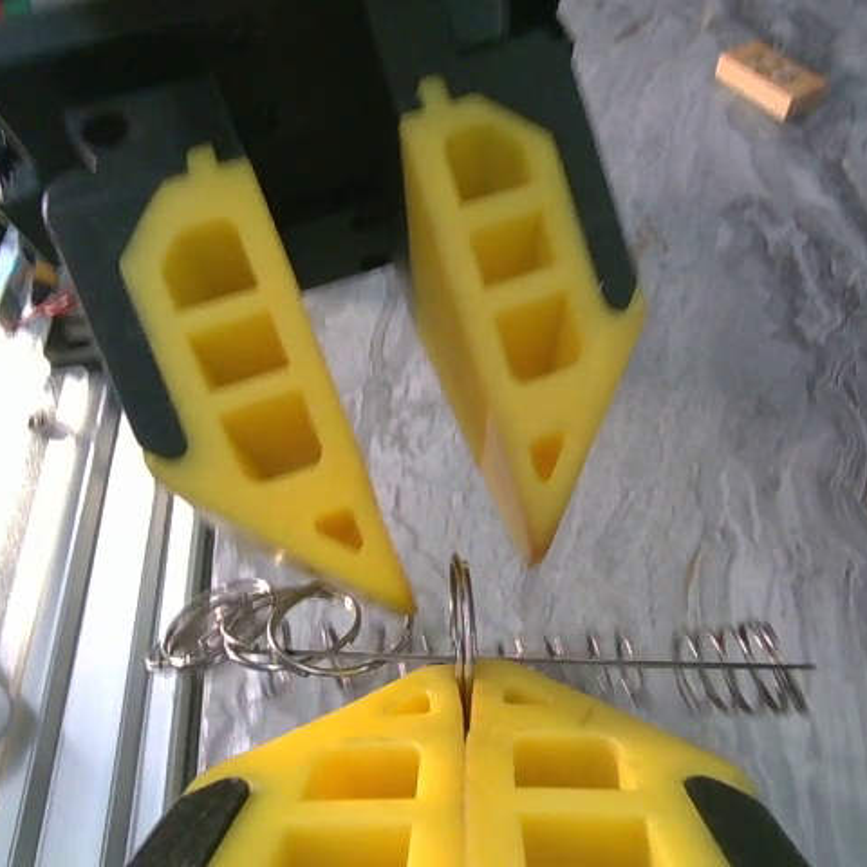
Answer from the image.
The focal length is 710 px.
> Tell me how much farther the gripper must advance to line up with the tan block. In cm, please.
40.1
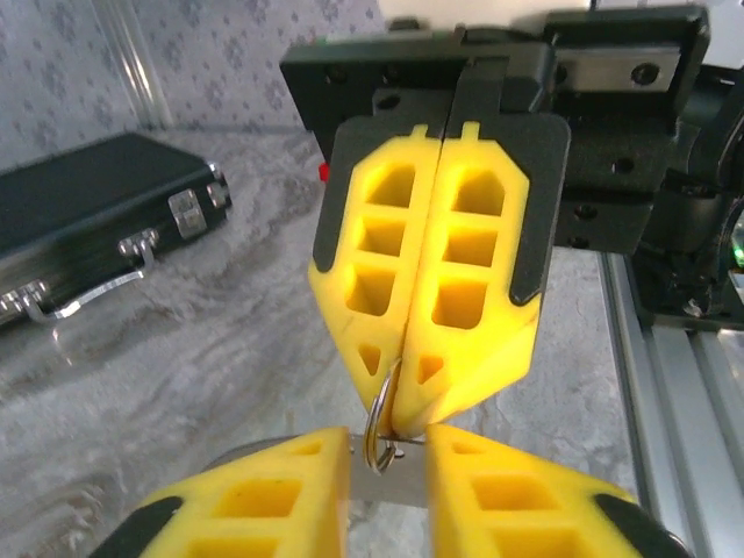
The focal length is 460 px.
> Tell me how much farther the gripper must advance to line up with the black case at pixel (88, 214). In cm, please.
29.5
